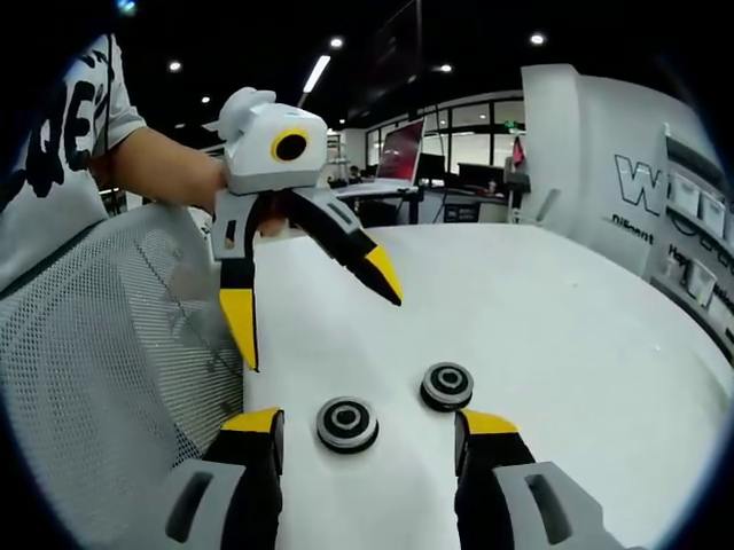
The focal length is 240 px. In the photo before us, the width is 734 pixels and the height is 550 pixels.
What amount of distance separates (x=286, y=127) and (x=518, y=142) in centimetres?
267.4

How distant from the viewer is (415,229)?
26.49 inches

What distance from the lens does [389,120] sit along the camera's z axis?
13.320 feet

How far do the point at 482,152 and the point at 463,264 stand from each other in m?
3.49

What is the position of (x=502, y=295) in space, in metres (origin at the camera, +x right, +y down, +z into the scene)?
(0.209, 0.005, 0.339)

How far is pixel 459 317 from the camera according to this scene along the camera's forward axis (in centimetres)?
28.8

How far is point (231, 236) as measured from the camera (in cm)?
14.4

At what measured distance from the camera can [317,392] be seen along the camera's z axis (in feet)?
0.62

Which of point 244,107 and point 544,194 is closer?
point 244,107

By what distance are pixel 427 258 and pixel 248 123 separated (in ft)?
1.32

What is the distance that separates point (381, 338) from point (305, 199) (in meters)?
0.16

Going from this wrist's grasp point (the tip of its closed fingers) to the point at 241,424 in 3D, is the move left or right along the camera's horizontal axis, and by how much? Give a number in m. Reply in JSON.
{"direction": "left", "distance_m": 0.058}

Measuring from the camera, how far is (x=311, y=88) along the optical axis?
7.693 feet

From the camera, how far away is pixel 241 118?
0.389ft

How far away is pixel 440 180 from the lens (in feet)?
7.61

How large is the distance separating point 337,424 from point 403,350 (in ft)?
0.37

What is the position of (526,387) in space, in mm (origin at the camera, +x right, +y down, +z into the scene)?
(150, 92, 183)

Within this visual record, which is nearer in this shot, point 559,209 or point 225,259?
point 225,259

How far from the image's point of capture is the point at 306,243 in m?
0.56

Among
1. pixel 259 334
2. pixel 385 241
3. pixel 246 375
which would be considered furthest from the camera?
pixel 385 241

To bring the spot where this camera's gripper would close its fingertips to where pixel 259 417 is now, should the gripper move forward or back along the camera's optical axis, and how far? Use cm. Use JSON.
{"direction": "back", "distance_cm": 3.6}

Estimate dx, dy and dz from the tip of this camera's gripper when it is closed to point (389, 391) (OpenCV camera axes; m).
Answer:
(0.013, 0.022, 0.067)

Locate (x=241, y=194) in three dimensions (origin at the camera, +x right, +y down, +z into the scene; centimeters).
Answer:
(-9.9, -7.6, 15.8)

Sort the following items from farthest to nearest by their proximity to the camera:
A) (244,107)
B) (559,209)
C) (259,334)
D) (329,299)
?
(559,209) → (329,299) → (259,334) → (244,107)

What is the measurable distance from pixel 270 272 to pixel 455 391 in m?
0.36

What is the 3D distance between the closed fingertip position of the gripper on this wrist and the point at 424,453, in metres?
0.06

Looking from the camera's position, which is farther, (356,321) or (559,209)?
(559,209)
